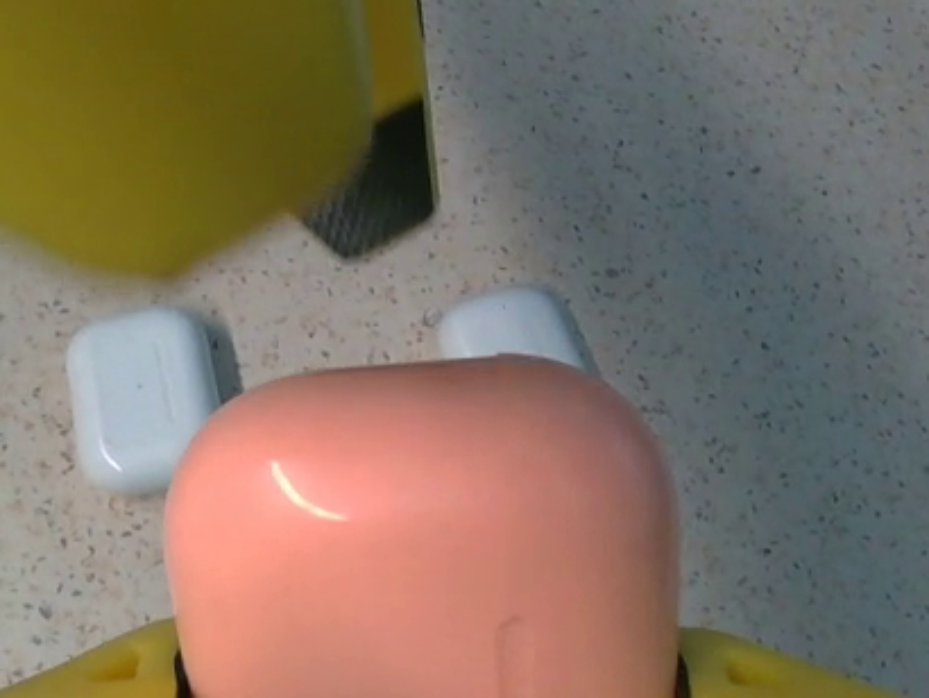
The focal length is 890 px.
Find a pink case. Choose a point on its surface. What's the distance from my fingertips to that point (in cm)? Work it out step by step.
Where the fingertips would meet: pixel (442, 678), depth ≈ 9.3 cm
Pink case: pixel (422, 556), depth ≈ 6.6 cm
Ahead = object depth - fingertip depth = 6.6 - 9.3 = -2.7 cm
Right of the fingertips ≈ -0.2 cm
Down from the fingertips ≈ -1.9 cm
Distance = sqrt(ahead^2 + right^2 + down^2) = sqrt((-2.7)^2 + (-0.2)^2 + (-1.9)^2) = 3.3 cm
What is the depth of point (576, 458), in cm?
6.7
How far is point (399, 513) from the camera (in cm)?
6.6
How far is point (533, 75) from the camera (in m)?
0.368
